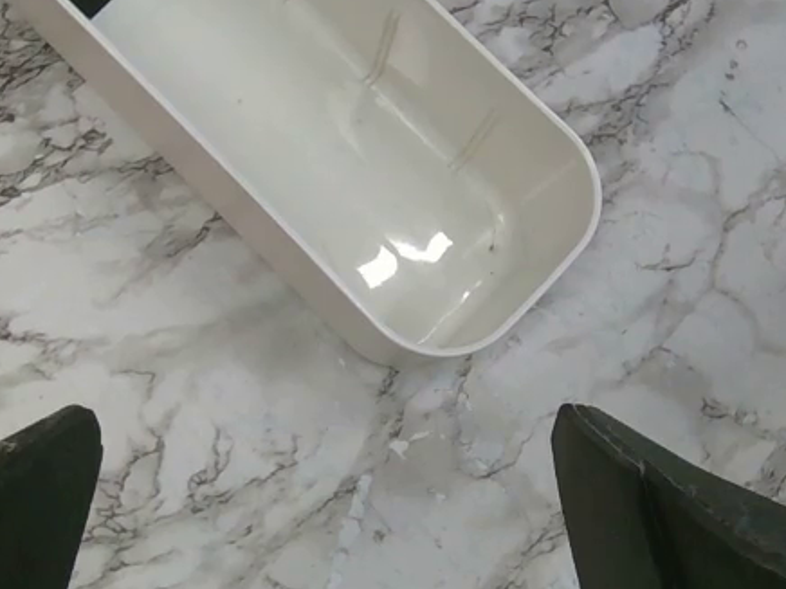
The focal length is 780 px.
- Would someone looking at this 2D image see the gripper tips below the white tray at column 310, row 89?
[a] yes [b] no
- a
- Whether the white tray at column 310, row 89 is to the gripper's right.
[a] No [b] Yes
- a
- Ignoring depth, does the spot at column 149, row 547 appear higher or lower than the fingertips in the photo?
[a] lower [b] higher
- a
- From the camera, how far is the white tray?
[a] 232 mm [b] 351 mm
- b
